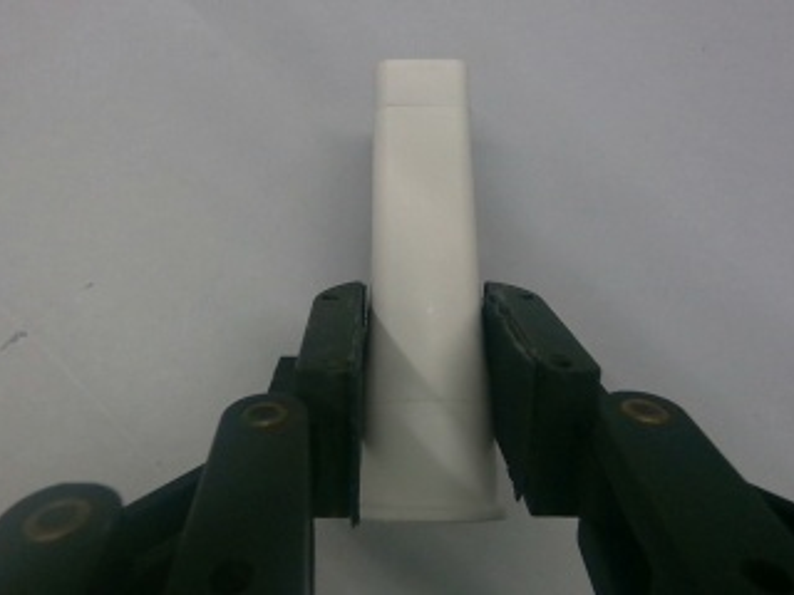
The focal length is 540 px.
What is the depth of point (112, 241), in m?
0.122
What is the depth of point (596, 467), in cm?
6.6
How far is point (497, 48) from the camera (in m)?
0.142
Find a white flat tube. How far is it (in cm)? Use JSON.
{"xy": [423, 261], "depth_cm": 8.5}
